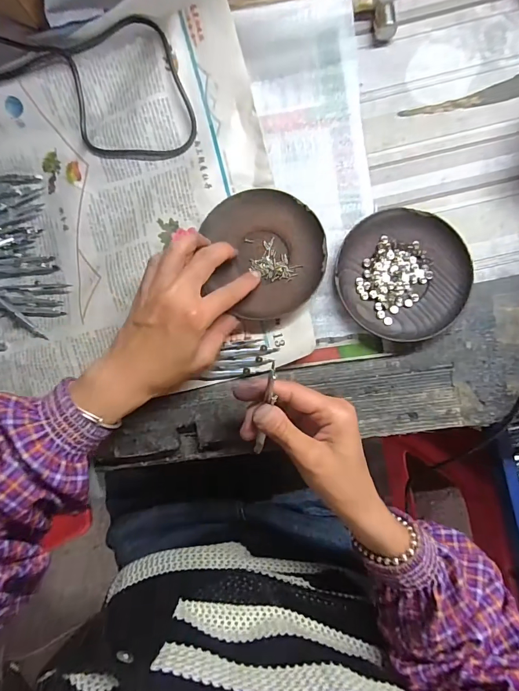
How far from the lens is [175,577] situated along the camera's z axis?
38.4 centimetres

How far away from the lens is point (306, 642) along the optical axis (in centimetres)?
33.0

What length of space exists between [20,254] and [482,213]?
0.440m

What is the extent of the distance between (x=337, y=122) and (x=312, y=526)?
421mm

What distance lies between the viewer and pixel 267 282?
35.5 cm

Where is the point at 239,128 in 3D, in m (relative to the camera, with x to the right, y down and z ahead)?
(-0.019, -0.203, 0.358)

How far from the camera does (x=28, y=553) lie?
0.964ft

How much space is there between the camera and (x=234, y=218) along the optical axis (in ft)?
1.174

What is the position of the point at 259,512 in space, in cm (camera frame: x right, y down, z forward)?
(0.0, 19.3, 44.3)

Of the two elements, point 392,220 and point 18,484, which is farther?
point 392,220

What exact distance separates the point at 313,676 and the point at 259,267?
0.331m

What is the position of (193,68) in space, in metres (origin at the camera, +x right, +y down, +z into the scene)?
(-0.061, -0.256, 0.355)

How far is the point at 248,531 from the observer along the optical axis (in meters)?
0.433

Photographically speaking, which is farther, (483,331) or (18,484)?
(483,331)

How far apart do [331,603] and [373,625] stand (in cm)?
4.0

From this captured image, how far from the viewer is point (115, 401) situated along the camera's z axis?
0.294m

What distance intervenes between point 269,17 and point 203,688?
531mm

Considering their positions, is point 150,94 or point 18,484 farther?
point 150,94

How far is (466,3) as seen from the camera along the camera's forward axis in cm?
36.4

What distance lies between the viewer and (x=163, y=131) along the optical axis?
0.361 meters

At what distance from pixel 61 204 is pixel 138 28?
176mm
